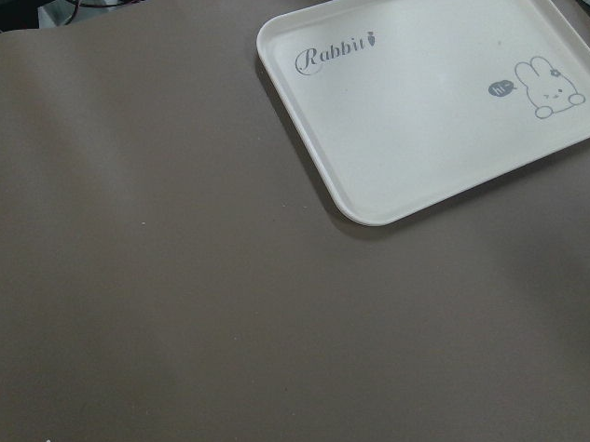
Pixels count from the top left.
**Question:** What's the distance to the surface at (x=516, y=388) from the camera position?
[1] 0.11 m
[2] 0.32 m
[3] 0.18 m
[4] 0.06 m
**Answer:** [2]

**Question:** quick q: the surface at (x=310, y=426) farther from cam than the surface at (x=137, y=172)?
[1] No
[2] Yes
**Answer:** [1]

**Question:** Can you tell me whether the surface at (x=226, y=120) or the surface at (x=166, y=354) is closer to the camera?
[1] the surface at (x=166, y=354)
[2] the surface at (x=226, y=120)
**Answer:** [1]

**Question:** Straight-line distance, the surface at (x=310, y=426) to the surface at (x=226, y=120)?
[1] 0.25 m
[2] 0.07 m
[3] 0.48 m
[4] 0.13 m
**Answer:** [1]

